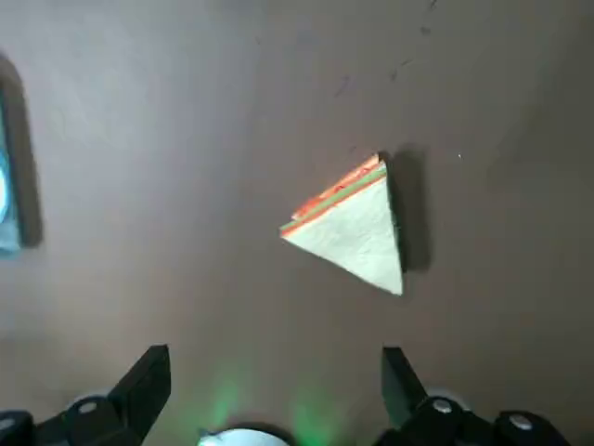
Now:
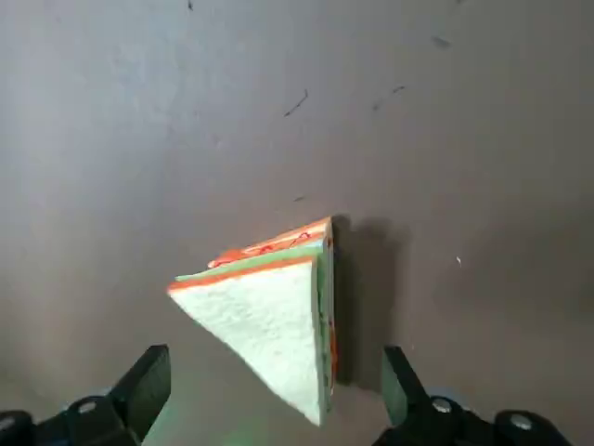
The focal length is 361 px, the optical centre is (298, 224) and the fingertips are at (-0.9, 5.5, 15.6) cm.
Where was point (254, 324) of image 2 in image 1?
[350, 236]
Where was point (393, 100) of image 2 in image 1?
[404, 70]
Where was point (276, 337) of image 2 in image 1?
[366, 239]
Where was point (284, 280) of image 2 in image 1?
[369, 195]
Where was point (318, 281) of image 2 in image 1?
[389, 190]
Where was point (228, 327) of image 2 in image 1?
[332, 245]
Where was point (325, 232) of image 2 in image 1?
[379, 162]
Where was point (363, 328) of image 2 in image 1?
[409, 224]
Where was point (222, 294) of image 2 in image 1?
[325, 222]
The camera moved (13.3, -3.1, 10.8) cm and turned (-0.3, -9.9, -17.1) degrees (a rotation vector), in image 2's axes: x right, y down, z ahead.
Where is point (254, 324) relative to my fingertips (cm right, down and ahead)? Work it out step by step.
Match in image 1: (350, 236)
Lens distortion: small
Corrected for the turn = (350, 236) rotated by (0.3, 9.9, 17.1) degrees = (409, 259)
Shift in x = 409 - 254 = 155 px
Pixels from centre = 409 - 298 = 111 px
Depth = (focal length · move right - pixels from centre · move ahead) / shift = (361 · 13.3 - 111 · 10.8) / 155 = (4801.3 - 1198.8) / 155 = 3602.5 / 155 = 23.2 cm
Right of the camera = (x - centre x) · depth / focal length = (254 - 298) · 23.2 / 361 = -2.8 cm
Down from the camera = (y - centre y) · depth / focal length = (324 - 224) · 23.2 / 361 = 6.4 cm
Offset = (right, down, depth) - fingertips = (-2.8, 6.4, 23.2) - (-0.9, 5.5, 15.6) = (-1.9, 0.9, 7.6) cm
Would closing now pinch that exact spot? no
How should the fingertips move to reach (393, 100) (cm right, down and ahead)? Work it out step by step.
Match in image 1: (404, 70)
Lens distortion: small
Corrected for the turn = (404, 70) rotated by (0.3, 9.9, 17.1) degrees = (521, 106)
Shift in x = 521 - 393 = 128 px
Pixels from centre = 521 - 298 = 223 px
Depth = (focal length · move right - pixels from centre · move ahead) / shift = (361 · 13.3 - 223 · 10.8) / 128 = (4801.3 - 2408.4) / 128 = 2392.9 / 128 = 18.7 cm
Right of the camera = (x - centre x) · depth / focal length = (393 - 298) · 18.7 / 361 = 4.9 cm
Down from the camera = (y - centre y) · depth / focal length = (100 - 224) · 18.7 / 361 = -6.4 cm
Offset = (right, down, depth) - fingertips = (4.9, -6.4, 18.7) - (-0.9, 5.5, 15.6) = (5.8, -11.9, 3.1) cm
Would closing now pinch that exact spot? no
